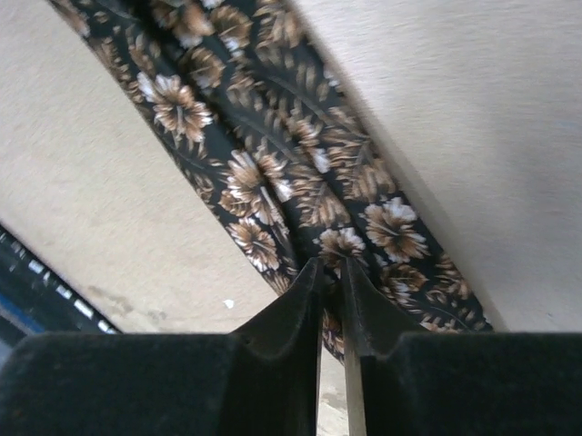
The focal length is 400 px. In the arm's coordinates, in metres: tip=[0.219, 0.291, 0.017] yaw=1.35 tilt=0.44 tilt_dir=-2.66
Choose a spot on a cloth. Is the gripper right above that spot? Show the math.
Cloth: pixel (214, 64)
Spot straight below the gripper: (331, 264)
Gap right in the picture ≈ -0.037 m
Gap up in the picture ≈ 0.071 m
Picture right, in the arm's axes = (cos(yaw), sin(yaw)) = (cos(1.35), sin(1.35)) = (0.219, 0.976)
Picture up, in the arm's axes = (-sin(yaw), cos(yaw)) = (-0.976, 0.219)
Move = gap right × picture right + gap up × picture up = -0.037 × (0.219, 0.976) + 0.071 × (-0.976, 0.219) = (-0.077, -0.021) m
Target = tip + move = (0.219, 0.291) + (-0.077, -0.021) = (0.142, 0.270) m
Distance to move = √((-0.077)² + (-0.021)²) = 0.080 m
Lined up (within 0.02 m)? 0.080 ≥ 0.02, so no
